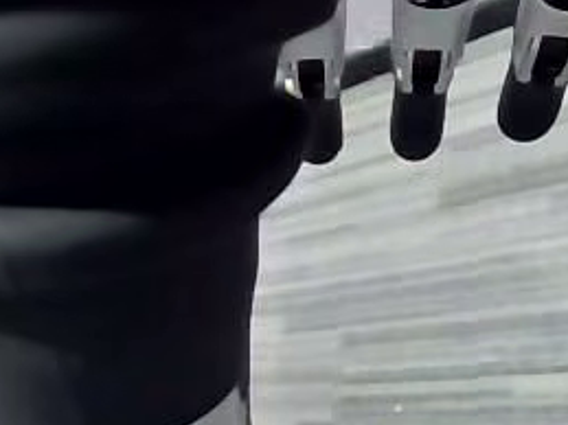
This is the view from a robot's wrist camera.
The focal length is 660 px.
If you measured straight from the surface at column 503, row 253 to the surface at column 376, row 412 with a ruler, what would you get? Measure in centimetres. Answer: 24.8 centimetres
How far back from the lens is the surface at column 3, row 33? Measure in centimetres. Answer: It's roughly 4.6 centimetres from the lens.
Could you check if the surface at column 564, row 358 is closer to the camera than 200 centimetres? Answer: Yes
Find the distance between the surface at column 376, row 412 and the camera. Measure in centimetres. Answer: Roughly 78.7 centimetres.
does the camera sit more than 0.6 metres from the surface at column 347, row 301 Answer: Yes
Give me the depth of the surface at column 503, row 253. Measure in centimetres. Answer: The depth is 77.3 centimetres.
